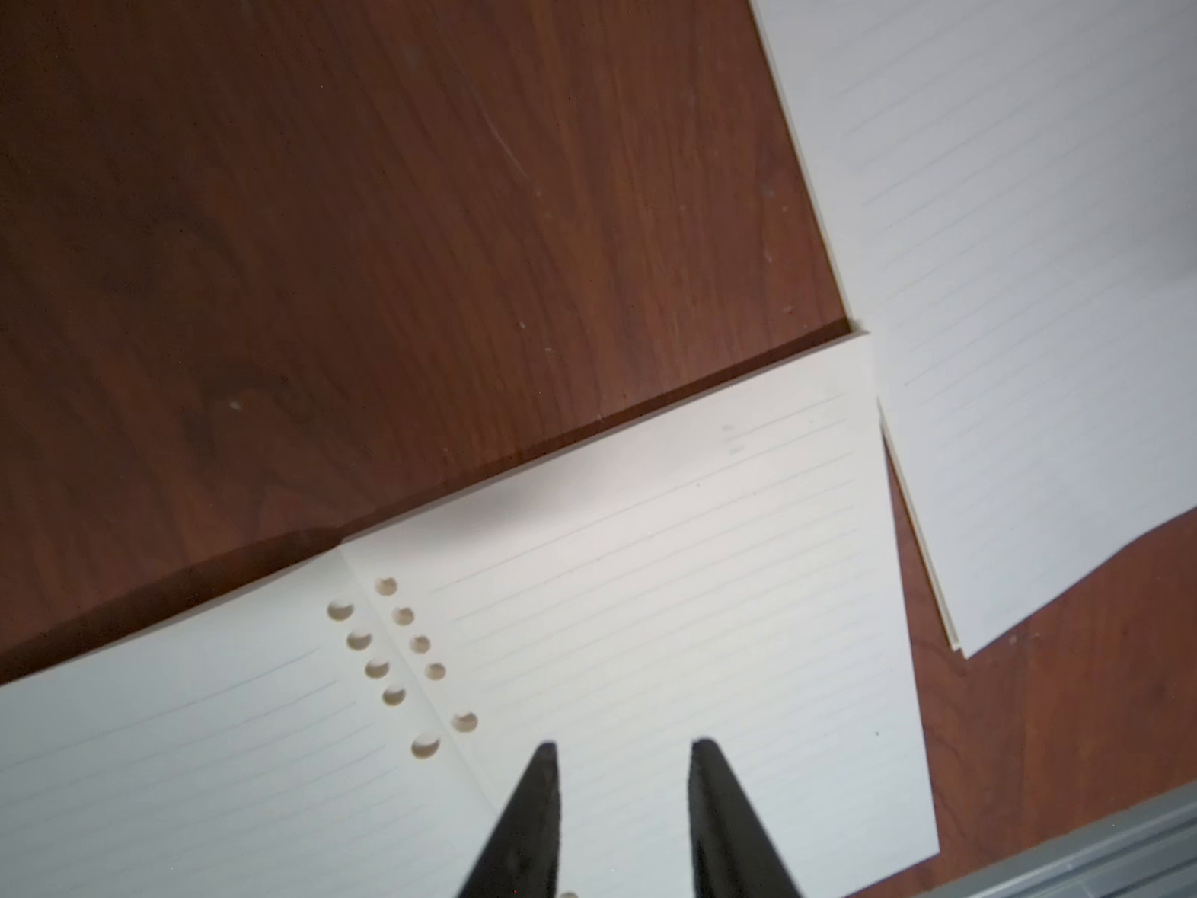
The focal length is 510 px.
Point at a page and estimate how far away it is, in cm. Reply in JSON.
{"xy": [649, 596], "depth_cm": 15.8}
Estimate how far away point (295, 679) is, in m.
0.15
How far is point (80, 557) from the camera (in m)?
0.13
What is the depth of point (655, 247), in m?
0.13
